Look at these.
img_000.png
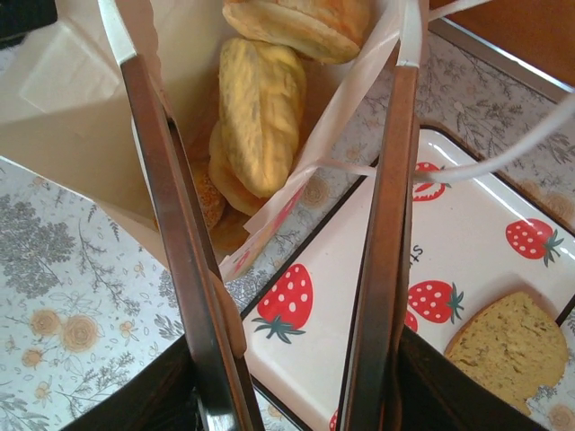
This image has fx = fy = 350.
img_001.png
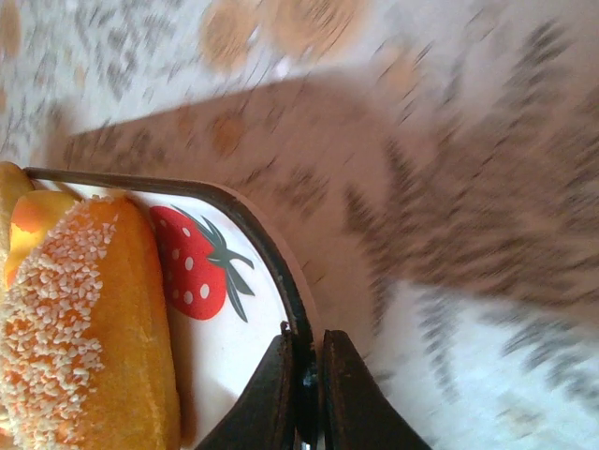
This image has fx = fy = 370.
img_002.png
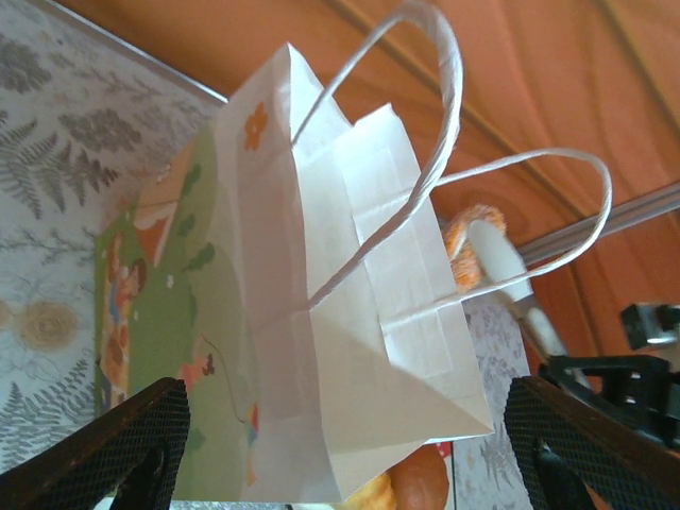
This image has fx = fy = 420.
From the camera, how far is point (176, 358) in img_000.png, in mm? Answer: 76 mm or so.
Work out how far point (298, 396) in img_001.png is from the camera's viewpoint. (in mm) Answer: Estimated at 81 mm.
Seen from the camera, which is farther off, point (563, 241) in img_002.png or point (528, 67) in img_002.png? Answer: Probably point (563, 241) in img_002.png.
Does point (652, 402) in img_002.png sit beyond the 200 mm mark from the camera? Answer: yes
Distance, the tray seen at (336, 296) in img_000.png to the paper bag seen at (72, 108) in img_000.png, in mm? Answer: ~301 mm
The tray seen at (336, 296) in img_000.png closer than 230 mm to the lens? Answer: no
